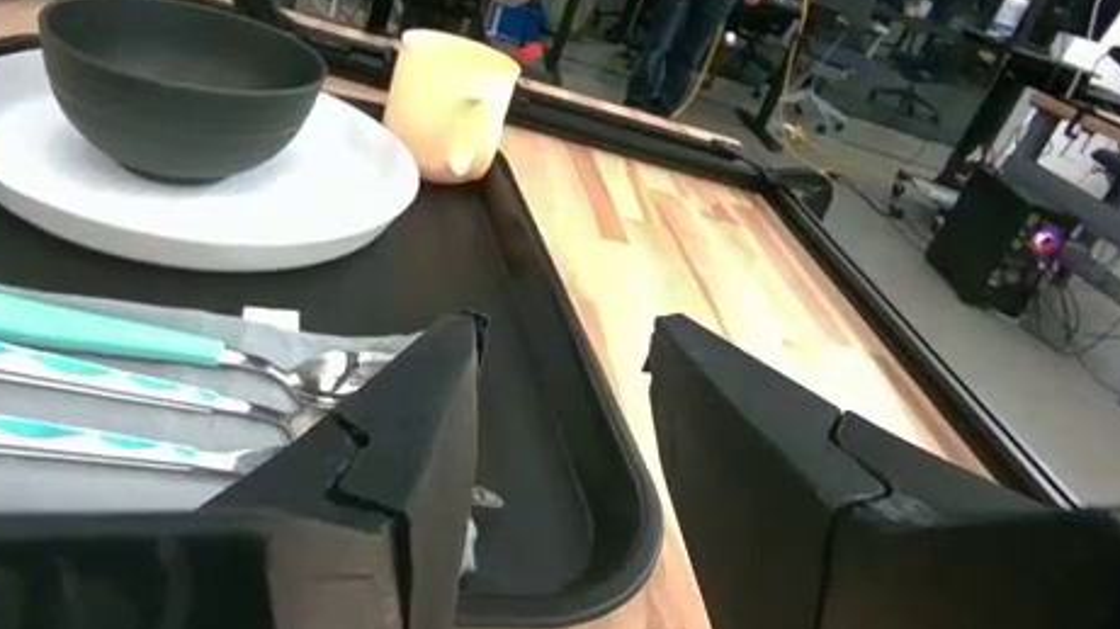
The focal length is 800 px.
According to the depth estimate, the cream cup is 528mm from the camera.
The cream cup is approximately 85mm in width.
